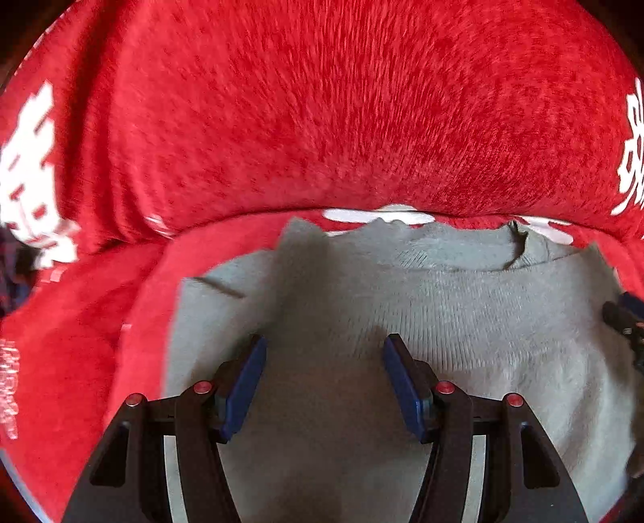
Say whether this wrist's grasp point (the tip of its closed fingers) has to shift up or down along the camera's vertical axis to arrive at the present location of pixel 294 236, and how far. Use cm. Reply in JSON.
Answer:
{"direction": "up", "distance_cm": 5.7}

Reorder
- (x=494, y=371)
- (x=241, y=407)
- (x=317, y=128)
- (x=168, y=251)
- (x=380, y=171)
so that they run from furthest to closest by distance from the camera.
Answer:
(x=168, y=251)
(x=380, y=171)
(x=317, y=128)
(x=494, y=371)
(x=241, y=407)

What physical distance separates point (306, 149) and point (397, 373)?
5.41 inches

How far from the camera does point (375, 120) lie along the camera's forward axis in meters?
0.123

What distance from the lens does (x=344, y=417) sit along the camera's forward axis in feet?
0.340

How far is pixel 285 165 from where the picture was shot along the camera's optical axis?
156 mm

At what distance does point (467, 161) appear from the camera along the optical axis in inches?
5.44

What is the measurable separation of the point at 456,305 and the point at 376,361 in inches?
2.60

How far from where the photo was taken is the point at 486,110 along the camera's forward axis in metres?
0.105

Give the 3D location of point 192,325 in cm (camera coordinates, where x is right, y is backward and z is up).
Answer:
(-8.2, -13.6, -3.2)

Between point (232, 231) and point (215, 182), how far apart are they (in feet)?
0.196

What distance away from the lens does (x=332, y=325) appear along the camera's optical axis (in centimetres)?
13.7

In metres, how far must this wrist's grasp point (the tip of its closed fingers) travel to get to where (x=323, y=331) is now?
0.006

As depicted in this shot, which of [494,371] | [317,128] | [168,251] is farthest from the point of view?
[168,251]

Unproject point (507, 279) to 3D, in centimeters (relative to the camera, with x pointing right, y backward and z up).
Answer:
(13.7, -15.0, -0.3)

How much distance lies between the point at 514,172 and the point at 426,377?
166 mm

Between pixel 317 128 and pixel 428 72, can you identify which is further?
pixel 317 128

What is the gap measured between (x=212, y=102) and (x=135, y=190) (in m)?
0.132

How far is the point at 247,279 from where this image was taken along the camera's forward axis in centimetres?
16.2

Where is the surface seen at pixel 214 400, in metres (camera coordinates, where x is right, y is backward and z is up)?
(-0.037, -0.071, -0.043)

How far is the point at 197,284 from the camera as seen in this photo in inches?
5.98

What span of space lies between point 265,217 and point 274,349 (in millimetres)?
136

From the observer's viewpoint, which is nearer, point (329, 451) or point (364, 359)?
point (329, 451)

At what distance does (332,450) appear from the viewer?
0.307 feet

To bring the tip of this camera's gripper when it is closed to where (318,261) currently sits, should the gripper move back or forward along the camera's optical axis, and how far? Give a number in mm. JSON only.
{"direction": "forward", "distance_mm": 27}

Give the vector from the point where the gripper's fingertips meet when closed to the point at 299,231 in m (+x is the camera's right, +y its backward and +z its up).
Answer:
(-0.015, -0.018, 0.061)

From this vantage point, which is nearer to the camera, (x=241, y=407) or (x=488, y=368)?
(x=241, y=407)
